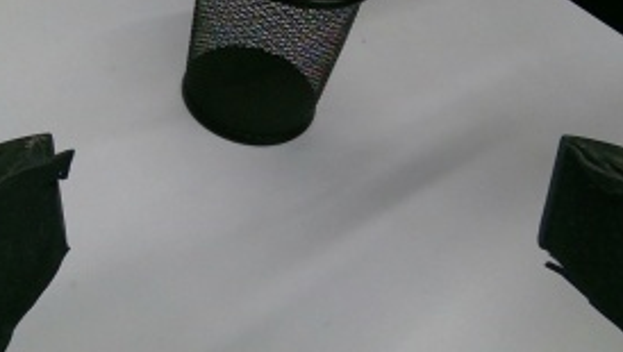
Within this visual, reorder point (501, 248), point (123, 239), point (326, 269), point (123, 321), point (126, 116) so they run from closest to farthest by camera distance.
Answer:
point (123, 321) < point (123, 239) < point (326, 269) < point (126, 116) < point (501, 248)

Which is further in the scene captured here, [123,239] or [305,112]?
[305,112]

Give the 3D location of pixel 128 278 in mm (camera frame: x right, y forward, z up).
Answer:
(-80, 211, -45)

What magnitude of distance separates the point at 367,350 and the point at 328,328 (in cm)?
1.9

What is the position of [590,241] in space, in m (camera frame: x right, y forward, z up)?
(0.044, 0.083, -0.010)

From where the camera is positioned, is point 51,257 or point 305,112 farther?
point 305,112

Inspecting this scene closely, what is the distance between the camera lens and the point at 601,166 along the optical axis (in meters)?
0.08

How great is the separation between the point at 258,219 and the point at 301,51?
86 millimetres

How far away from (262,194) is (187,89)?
7.7cm

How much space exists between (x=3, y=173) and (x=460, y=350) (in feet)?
0.72

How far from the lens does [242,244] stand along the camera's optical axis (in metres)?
0.24

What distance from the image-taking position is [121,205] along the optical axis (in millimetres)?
231

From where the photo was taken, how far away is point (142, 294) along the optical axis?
0.21m

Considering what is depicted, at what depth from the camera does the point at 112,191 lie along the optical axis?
235mm

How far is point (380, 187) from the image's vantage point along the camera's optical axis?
0.29 metres

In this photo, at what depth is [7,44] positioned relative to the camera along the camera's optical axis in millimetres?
273

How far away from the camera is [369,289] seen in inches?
9.64

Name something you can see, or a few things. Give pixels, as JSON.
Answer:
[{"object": "mesh cup", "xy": [271, 26]}]
